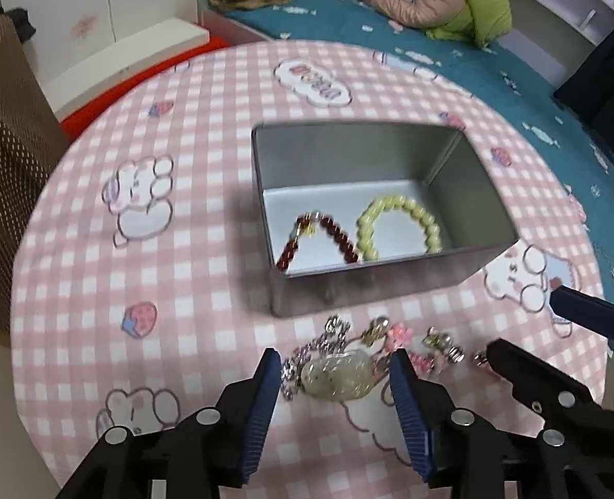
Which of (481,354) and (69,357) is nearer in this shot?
(69,357)

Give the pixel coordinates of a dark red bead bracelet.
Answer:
(318,244)

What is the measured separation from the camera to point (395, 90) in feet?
1.03

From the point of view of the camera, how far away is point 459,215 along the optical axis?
21.5 centimetres

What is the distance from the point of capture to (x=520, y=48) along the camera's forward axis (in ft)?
3.71

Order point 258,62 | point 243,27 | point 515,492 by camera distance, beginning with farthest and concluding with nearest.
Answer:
point 243,27 > point 258,62 > point 515,492

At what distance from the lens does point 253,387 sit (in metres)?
0.09

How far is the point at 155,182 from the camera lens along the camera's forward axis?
225 mm

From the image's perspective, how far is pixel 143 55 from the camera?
0.82 m

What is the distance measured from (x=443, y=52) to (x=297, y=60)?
100.4 cm

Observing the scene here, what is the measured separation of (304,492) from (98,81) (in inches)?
44.87

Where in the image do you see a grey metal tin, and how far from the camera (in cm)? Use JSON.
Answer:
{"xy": [403, 278], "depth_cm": 16.7}

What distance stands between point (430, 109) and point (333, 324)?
0.26 metres

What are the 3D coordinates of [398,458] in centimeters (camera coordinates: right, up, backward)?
(5.3, -12.6, -15.6)

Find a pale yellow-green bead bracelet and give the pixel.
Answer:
(401, 223)

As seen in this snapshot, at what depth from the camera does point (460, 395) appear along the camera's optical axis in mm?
176

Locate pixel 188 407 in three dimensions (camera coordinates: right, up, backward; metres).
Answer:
(-0.071, -0.089, -0.159)

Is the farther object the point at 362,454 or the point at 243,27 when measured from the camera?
the point at 243,27

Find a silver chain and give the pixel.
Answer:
(325,344)

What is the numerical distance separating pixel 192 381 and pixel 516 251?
0.27 metres

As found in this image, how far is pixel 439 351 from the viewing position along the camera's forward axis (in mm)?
189
